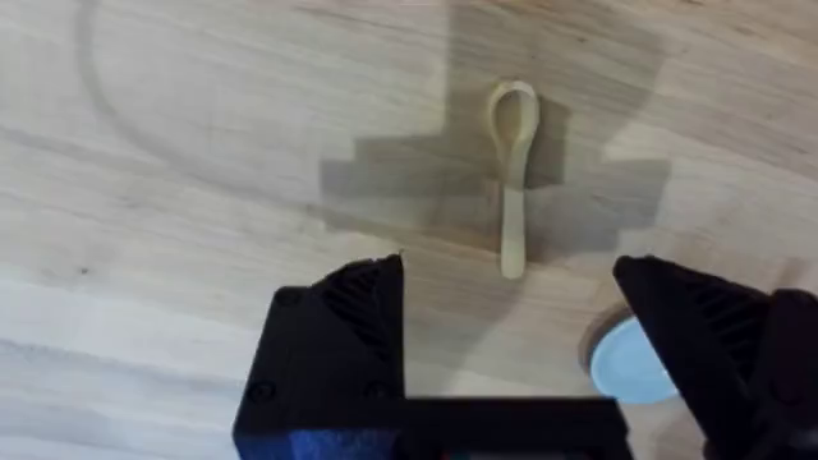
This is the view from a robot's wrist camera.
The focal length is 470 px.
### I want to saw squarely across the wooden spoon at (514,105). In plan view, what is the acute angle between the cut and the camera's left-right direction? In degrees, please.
Approximately 1°

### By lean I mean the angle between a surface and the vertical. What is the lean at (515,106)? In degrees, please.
Approximately 85°

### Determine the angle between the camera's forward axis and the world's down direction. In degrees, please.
Approximately 28°

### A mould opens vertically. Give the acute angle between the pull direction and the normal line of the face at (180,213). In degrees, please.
Approximately 0°

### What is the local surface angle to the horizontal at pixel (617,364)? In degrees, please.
Approximately 11°

